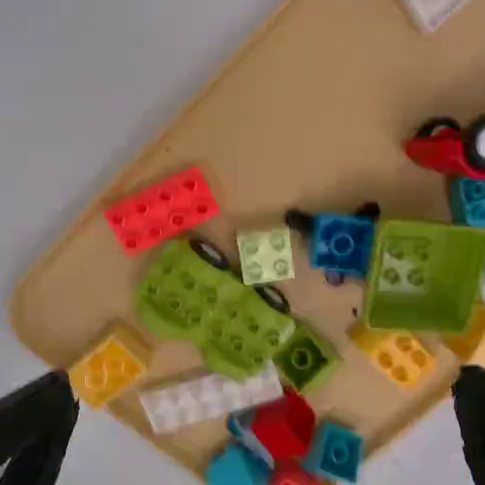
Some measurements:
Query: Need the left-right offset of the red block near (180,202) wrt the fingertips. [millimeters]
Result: Roughly 52 mm to the left.
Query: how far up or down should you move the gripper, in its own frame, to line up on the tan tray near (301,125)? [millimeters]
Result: The gripper's vertical error to the tan tray near (301,125), expressed in its own frame, is 32 mm up.
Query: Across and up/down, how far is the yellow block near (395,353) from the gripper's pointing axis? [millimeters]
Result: It's 88 mm to the right and 108 mm down in the gripper's frame.
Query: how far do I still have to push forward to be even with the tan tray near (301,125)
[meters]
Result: 0.183 m more.
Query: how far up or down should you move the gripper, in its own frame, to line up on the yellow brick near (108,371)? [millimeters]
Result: Move 114 mm down.
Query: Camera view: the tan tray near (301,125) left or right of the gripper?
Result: The tan tray near (301,125)? right.
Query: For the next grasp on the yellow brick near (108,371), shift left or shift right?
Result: Left, no doubt.
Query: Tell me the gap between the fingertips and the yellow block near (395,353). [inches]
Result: About 7.6 in straight-line.
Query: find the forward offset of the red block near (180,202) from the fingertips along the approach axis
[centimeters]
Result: 15.7 cm or so.
